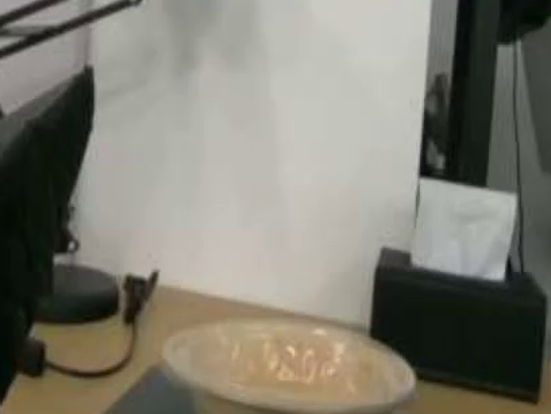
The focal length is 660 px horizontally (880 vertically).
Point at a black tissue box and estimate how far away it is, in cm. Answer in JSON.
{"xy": [463, 330], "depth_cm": 76.1}
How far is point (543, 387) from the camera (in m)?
0.793
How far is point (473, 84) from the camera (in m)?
1.047
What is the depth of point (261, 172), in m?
0.983
